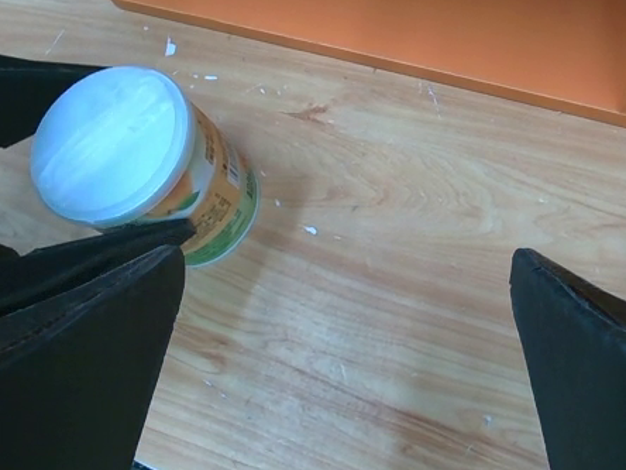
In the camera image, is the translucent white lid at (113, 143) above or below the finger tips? above
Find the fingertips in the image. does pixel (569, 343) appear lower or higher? lower
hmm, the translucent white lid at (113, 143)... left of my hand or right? left
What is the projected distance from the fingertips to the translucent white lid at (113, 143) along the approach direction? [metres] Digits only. 0.086
